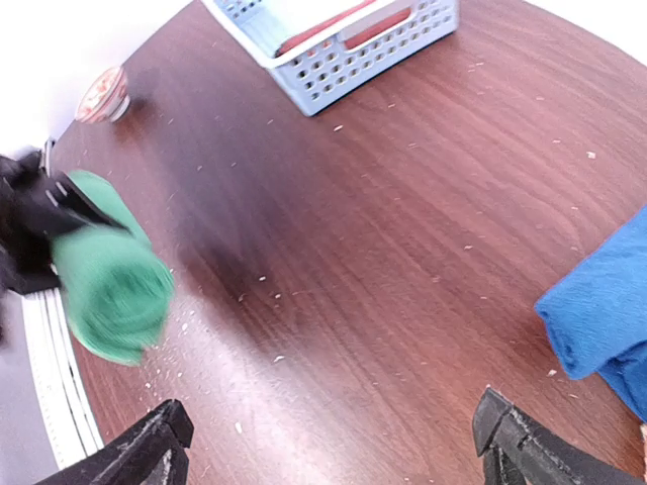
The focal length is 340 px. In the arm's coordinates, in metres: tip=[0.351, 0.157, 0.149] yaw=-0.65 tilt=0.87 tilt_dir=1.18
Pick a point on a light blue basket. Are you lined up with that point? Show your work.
Light blue basket: at (319, 71)
Spot straight below the gripper: (395, 399)
Offset right in the image ~ -0.030 m
Offset up in the image ~ 0.256 m
Image right, in the arm's axes = (cos(yaw), sin(yaw)) = (cos(-0.65), sin(-0.65)) = (0.796, -0.605)
Image up, in the arm's axes = (-sin(yaw), cos(yaw)) = (0.605, 0.796)
Move = offset right * image right + offset up * image up = -0.030 * (0.796, -0.605) + 0.256 * (0.605, 0.796) = (0.131, 0.222) m
Target = tip + move = (0.351, 0.157) + (0.131, 0.222) = (0.482, 0.379) m
Length of the move = sqrt(0.131**2 + 0.222**2) = 0.258 m
Lined up (within 0.02 m)? 0.258 >= 0.02, so no
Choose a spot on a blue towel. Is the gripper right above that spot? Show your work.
Blue towel: at (593, 312)
Spot straight below the gripper: (395, 399)
Offset right in the image ~ 0.119 m
Offset up in the image ~ 0.033 m
Image right, in the arm's axes = (cos(yaw), sin(yaw)) = (cos(-0.65), sin(-0.65)) = (0.796, -0.605)
Image up, in the arm's axes = (-sin(yaw), cos(yaw)) = (0.605, 0.796)
Move = offset right * image right + offset up * image up = 0.119 * (0.796, -0.605) + 0.033 * (0.605, 0.796) = (0.115, -0.046) m
Target = tip + move = (0.351, 0.157) + (0.115, -0.046) = (0.466, 0.111) m
Length of the move = sqrt(0.115**2 + (-0.046)**2) = 0.124 m
Lined up (within 0.02 m)? 0.124 >= 0.02, so no
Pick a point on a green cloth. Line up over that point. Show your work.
Green cloth: at (117, 285)
Spot straight below the gripper: (395, 399)
Offset right in the image ~ -0.127 m
Offset up in the image ~ 0.058 m
Image right, in the arm's axes = (cos(yaw), sin(yaw)) = (cos(-0.65), sin(-0.65)) = (0.796, -0.605)
Image up, in the arm's axes = (-sin(yaw), cos(yaw)) = (0.605, 0.796)
Move = offset right * image right + offset up * image up = -0.127 * (0.796, -0.605) + 0.058 * (0.605, 0.796) = (-0.066, 0.123) m
Target = tip + move = (0.351, 0.157) + (-0.066, 0.123) = (0.285, 0.280) m
Length of the move = sqrt((-0.066)**2 + 0.123**2) = 0.140 m
Lined up to begin with (within 0.02 m)? 0.140 >= 0.02, so no
